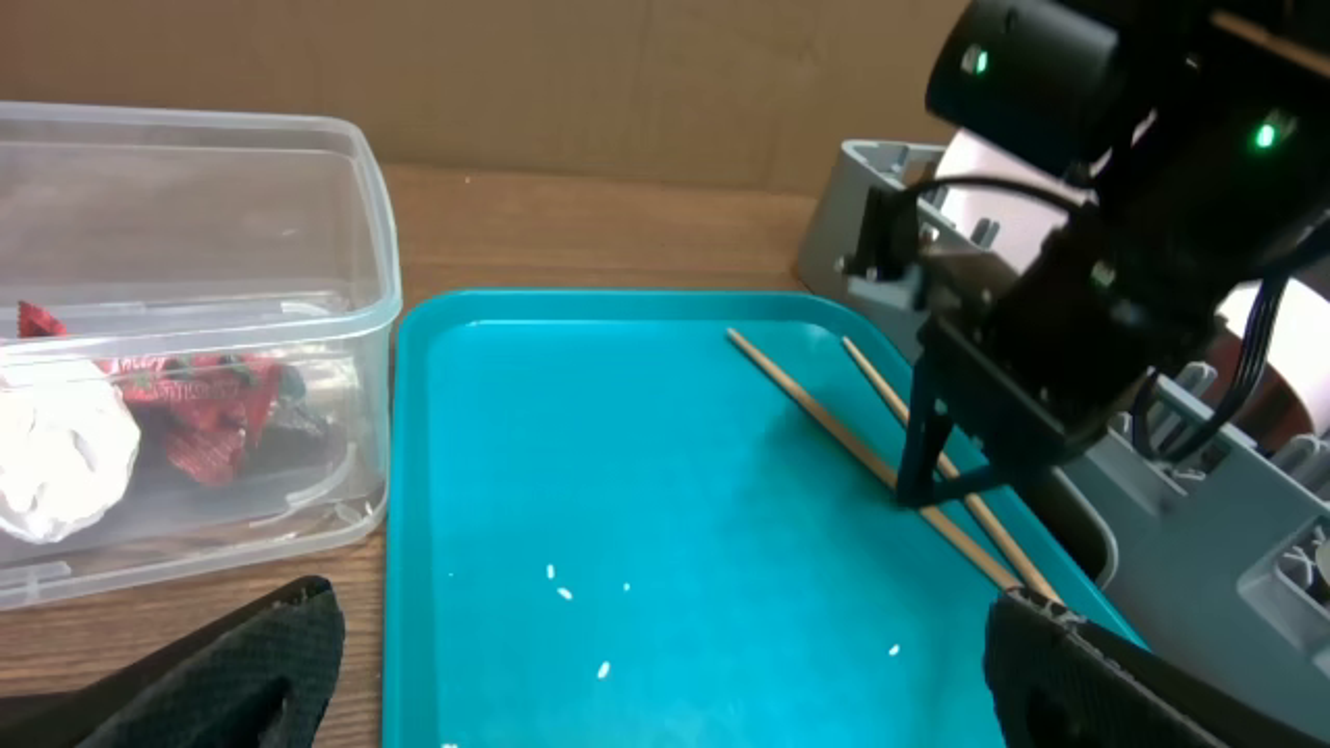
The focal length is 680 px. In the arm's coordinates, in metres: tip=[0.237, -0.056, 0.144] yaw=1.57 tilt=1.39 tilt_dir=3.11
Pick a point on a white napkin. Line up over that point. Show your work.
White napkin: pixel (67, 422)
Going straight down, the gripper lands: below the picture
Offset right in the picture ≈ -0.183 m
Offset up in the picture ≈ 0.113 m
Picture right, in the arm's axes = (cos(yaw), sin(yaw)) = (cos(1.57), sin(1.57)) = (0.001, 1.000)
Picture up, in the arm's axes = (-sin(yaw), cos(yaw)) = (-1.000, 0.001)
Move = offset right × picture right + offset up × picture up = -0.183 × (0.001, 1.000) + 0.113 × (-1.000, 0.001) = (-0.113, -0.183) m
New position = tip + move = (0.237, -0.056) + (-0.113, -0.183) = (0.124, -0.239) m
Distance to move = √((-0.113)² + (-0.183)²) = 0.215 m
Lined up already (within 0.02 m)? 0.215 ≥ 0.02, so no
